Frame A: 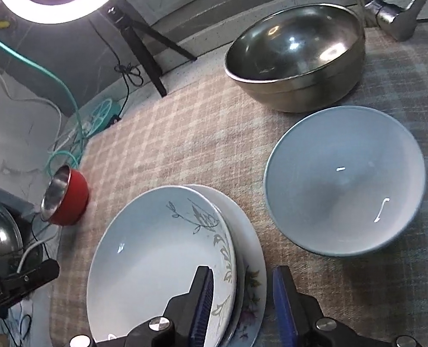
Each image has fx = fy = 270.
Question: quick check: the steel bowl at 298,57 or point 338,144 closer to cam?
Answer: Point 338,144

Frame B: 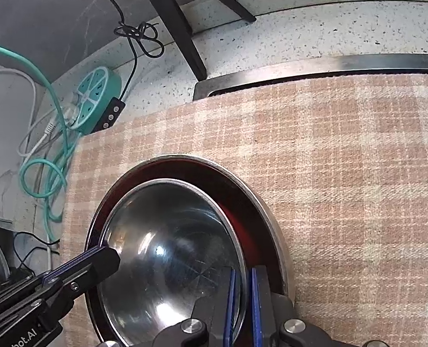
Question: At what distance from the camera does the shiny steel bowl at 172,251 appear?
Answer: 172 millimetres

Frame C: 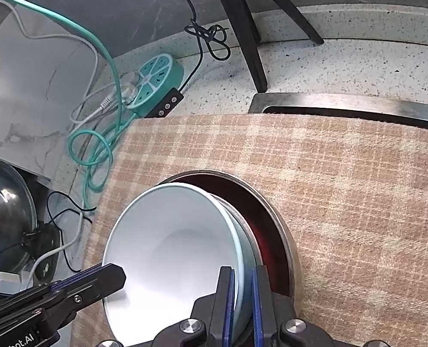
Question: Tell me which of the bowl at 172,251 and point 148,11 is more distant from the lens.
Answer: Point 148,11

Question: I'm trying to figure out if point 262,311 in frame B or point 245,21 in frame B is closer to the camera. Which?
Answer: Point 262,311 in frame B

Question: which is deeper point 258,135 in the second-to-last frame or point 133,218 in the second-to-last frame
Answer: Point 258,135 in the second-to-last frame

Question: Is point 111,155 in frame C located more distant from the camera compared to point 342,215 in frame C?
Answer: Yes

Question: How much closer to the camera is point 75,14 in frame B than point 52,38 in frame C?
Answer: 123 millimetres

